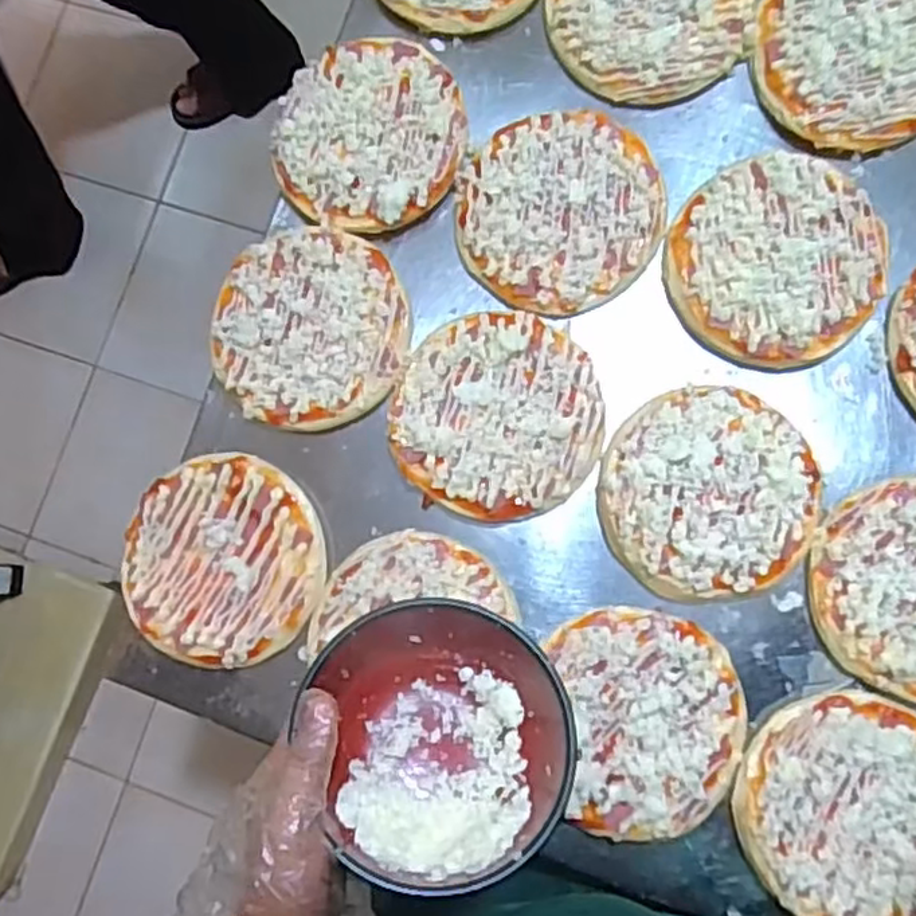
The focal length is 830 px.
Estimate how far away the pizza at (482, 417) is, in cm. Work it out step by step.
Endpoints: (387, 417), (604, 417)
True size ≈ 15.4 cm
Size in the image = 604 − 387 = 217 px
Depth = focal length × true size / size in the image = 830 × 15.4 / 217 = 58.9 cm
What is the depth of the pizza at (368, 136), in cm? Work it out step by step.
Endpoints: (368, 38), (368, 235)
True size ≈ 14.9 cm
Size in the image = 235 − 38 = 197 px
Depth = focal length × true size / size in the image = 830 × 14.9 / 197 = 62.8 cm
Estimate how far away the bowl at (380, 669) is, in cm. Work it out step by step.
Endpoints: (432, 599), (432, 897)
True size ≈ 16.2 cm
Size in the image = 897 − 599 = 298 px
Depth = focal length × true size / size in the image = 830 × 16.2 / 298 = 45.1 cm
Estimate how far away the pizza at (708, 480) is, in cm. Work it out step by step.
Endpoints: (596, 496), (822, 496)
True size ≈ 15.6 cm
Size in the image = 822 − 596 = 226 px
Depth = focal length × true size / size in the image = 830 × 15.6 / 226 = 57.3 cm
